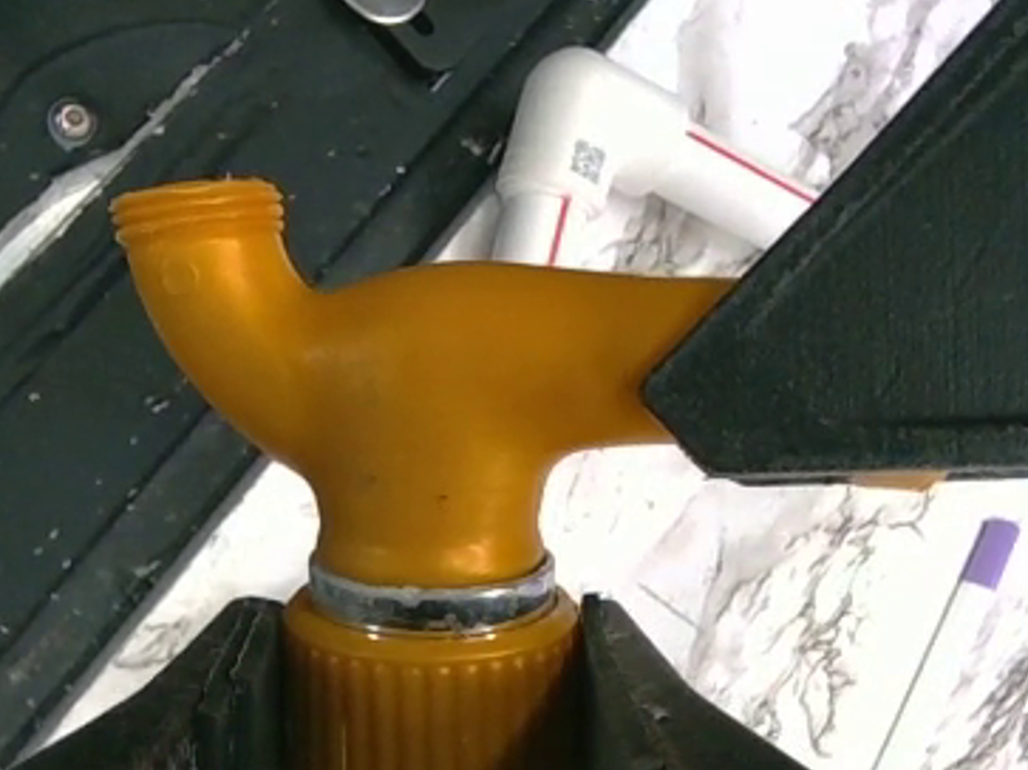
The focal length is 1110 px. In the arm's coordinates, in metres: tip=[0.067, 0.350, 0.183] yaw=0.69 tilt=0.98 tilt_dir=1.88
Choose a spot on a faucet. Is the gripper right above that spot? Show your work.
Faucet: at (417, 409)
Going straight down, the gripper lands at: (158, 565)
Offset right in the image ≈ -0.014 m (as if seen from straight overhead; perspective puts the point's pixel right of the landing spot)
Offset up in the image ≈ 0.027 m
Image right, in the arm's axes = (cos(yaw), sin(yaw)) = (cos(0.69), sin(0.69)) = (0.771, 0.637)
Image up, in the arm's axes = (-sin(yaw), cos(yaw)) = (-0.637, 0.771)
Move = offset right × image right + offset up × image up = -0.014 × (0.771, 0.637) + 0.027 × (-0.637, 0.771) = (-0.028, 0.012) m
Goal = tip + move = (0.067, 0.350) + (-0.028, 0.012) = (0.039, 0.362) m
Length of the move = √((-0.028)² + 0.012²) = 0.030 m
Lined up (within 0.02 m)? 0.030 ≥ 0.02, so no
